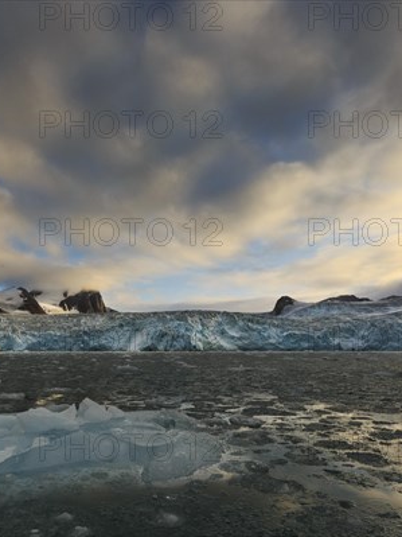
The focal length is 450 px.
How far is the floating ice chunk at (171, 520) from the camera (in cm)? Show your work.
Opposite edges: (157, 517), (180, 523)
Real size: about 24.6 cm
Apparent size = sqrt((180 - 157)^2 + (523 - 517)^2) = 24 px
Distance from the camera = focal length * real size / apparent size = 450 * 24.6 / 24 = 461.2 cm
